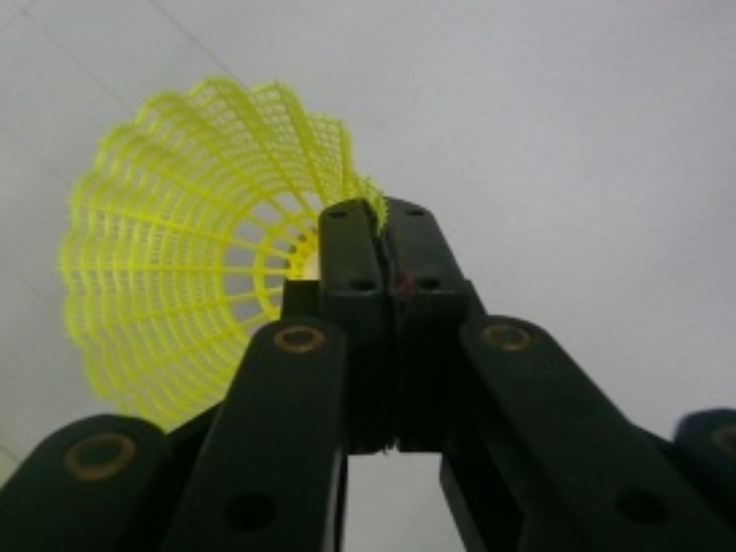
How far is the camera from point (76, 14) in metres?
0.175

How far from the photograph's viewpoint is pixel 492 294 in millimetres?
203

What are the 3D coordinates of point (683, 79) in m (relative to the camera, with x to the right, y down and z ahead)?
(0.116, -0.073, 0.222)

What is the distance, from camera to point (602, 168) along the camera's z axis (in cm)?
21.4

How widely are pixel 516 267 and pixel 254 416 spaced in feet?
0.511

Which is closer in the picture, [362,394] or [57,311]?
[362,394]

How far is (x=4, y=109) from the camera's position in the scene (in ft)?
0.557

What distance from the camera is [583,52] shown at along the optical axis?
8.39 inches

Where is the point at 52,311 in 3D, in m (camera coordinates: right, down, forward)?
(-0.095, 0.011, 0.171)

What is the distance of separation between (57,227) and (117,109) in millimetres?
41

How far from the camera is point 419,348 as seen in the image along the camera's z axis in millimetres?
87

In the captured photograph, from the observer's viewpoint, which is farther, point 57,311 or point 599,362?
point 599,362

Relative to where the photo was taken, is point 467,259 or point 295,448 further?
point 467,259

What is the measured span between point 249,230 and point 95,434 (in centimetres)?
11.4

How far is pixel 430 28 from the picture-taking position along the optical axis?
0.657ft

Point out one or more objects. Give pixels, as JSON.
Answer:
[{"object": "yellow shuttlecock", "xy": [187, 270]}]

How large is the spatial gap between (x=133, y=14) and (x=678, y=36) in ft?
0.632

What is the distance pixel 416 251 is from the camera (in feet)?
0.329
